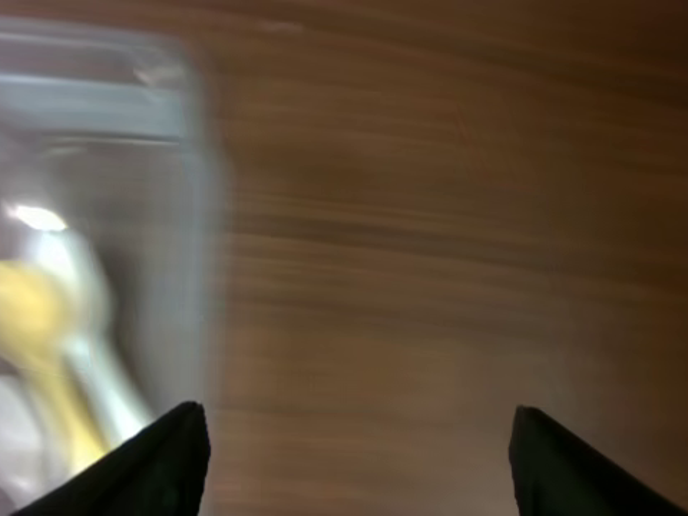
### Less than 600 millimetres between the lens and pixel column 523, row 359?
Yep

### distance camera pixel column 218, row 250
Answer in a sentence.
The depth of pixel column 218, row 250 is 268 millimetres.

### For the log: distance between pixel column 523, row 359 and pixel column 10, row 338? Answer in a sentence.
The distance separating pixel column 523, row 359 and pixel column 10, row 338 is roughly 287 millimetres.

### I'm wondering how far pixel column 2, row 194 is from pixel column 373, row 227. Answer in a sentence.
The segment joining pixel column 373, row 227 and pixel column 2, row 194 has a length of 209 millimetres.

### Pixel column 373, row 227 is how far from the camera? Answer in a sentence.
The camera sees pixel column 373, row 227 at a depth of 274 millimetres.

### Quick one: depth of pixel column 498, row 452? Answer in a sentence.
Along the camera's viewing axis, pixel column 498, row 452 is 269 millimetres out.

